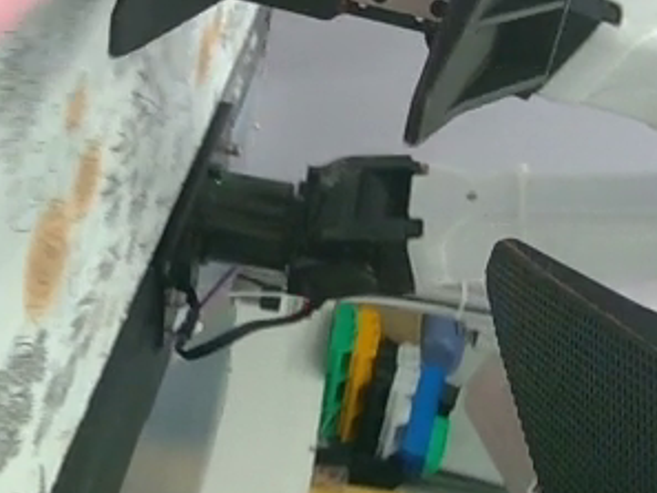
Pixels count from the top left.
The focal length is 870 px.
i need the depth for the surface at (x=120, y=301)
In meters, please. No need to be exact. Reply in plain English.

The surface at (x=120, y=301) appears at a camera distance of 0.41m.

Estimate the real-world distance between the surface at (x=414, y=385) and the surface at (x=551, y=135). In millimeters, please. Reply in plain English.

The direct distance between the surface at (x=414, y=385) and the surface at (x=551, y=135) works out to 2526mm.

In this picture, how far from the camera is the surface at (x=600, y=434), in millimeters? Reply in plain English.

The surface at (x=600, y=434) lies at roughly 108mm from the camera.

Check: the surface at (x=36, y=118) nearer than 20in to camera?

Yes.

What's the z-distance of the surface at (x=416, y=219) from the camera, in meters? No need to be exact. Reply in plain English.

The surface at (x=416, y=219) is at a depth of 0.54m.

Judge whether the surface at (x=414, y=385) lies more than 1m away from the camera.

Yes.

